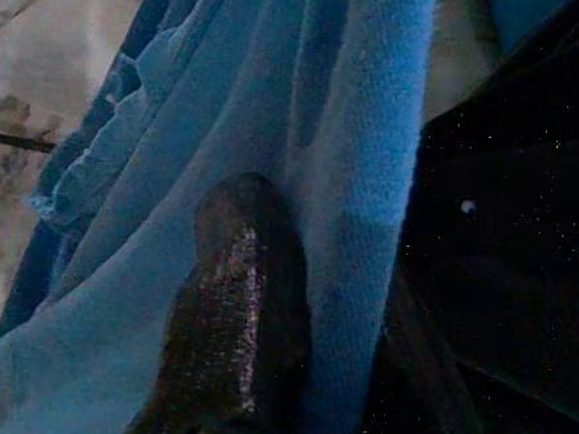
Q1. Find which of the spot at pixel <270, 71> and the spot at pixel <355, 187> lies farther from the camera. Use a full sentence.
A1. Between the spot at pixel <270, 71> and the spot at pixel <355, 187>, the one lying at greater depth is the spot at pixel <270, 71>.

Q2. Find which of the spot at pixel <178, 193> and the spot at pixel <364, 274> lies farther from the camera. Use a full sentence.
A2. Between the spot at pixel <178, 193> and the spot at pixel <364, 274>, the one lying at greater depth is the spot at pixel <178, 193>.

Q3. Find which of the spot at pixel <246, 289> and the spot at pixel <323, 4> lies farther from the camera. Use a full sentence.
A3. Between the spot at pixel <246, 289> and the spot at pixel <323, 4>, the one lying at greater depth is the spot at pixel <323, 4>.

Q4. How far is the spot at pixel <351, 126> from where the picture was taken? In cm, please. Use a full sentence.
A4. From the viewpoint of this photo, the spot at pixel <351, 126> is 6.6 cm away.

